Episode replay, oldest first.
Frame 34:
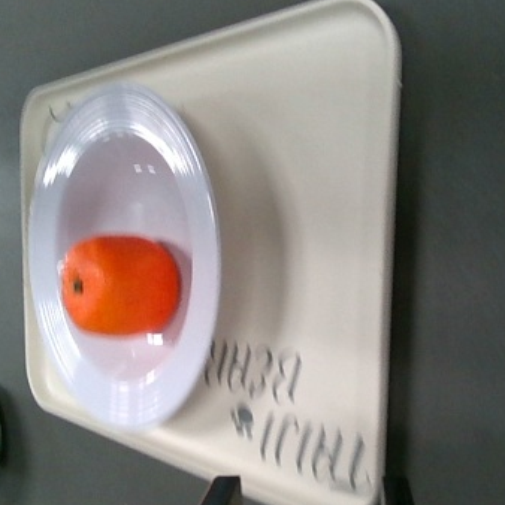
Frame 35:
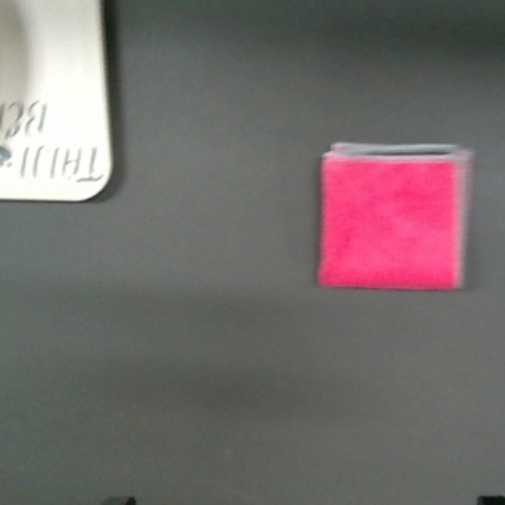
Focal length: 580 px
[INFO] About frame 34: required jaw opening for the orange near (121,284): 2.8 inches.
